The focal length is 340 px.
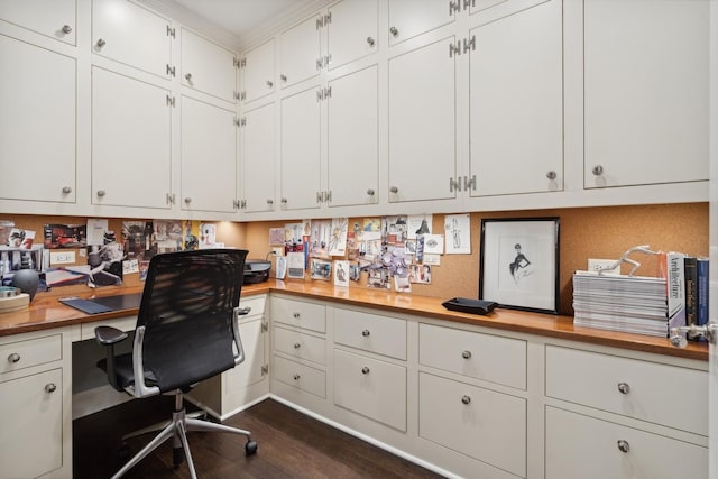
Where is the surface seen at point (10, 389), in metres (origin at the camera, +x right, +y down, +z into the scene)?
(-1.51, 0.65, 1.48)

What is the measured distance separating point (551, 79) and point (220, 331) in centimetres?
205

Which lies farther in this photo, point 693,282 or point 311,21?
point 311,21

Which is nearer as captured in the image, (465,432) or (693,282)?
(693,282)

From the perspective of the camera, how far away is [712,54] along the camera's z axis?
1.00m

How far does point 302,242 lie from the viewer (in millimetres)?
2867

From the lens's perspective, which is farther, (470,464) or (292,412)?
(292,412)

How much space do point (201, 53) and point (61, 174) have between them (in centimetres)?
137

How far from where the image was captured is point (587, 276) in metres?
1.49

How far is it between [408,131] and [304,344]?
154cm

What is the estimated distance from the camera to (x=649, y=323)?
1353 mm

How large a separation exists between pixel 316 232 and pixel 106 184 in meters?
1.44

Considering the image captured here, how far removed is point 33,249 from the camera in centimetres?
211

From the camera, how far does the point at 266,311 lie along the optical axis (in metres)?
2.52

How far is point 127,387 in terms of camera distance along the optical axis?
1578mm

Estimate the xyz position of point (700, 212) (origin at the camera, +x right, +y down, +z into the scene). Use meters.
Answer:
(1.47, -0.12, 1.47)

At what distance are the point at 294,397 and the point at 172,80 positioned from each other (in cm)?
245

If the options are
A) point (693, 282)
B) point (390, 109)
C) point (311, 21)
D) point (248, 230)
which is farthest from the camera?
point (248, 230)

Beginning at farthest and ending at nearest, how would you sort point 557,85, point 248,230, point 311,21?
point 248,230 > point 311,21 > point 557,85

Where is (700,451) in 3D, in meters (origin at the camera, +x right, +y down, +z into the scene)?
(1.16, 0.72, 1.16)

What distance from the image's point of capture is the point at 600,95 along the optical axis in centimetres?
146

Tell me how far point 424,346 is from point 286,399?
1.24 m

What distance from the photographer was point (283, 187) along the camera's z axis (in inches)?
106
